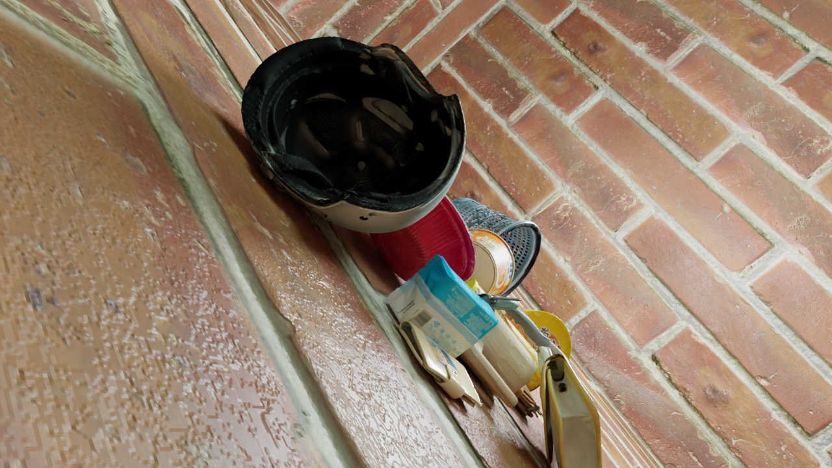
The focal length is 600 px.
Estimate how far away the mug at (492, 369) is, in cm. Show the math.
Edges: (475, 343), (538, 409)
Real span: about 12.9 cm
Span in the image = sqrt((538 - 475)^2 + (409 - 343)^2) = 91 px
Depth = focal length * real span / span in the image = 600 * 12.9 / 91 = 85.1 cm
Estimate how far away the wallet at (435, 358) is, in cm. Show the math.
Edges: (399, 324), (481, 405)
Real span: about 13.6 cm
Span in the image = sqrt((481 - 399)^2 + (405 - 324)^2) = 115 px
Depth = focal length * real span / span in the image = 600 * 13.6 / 115 = 71.0 cm
